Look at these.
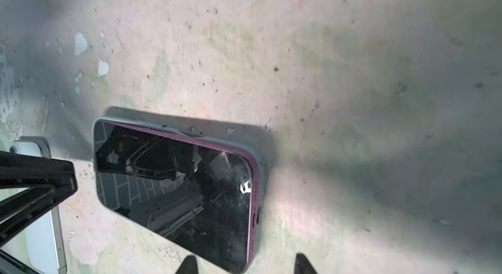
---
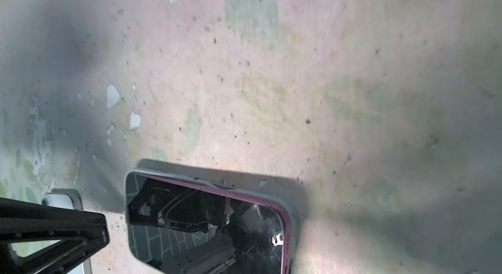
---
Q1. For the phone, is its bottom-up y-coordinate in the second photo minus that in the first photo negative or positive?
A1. Negative.

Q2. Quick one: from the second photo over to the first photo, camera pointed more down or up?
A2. Down.

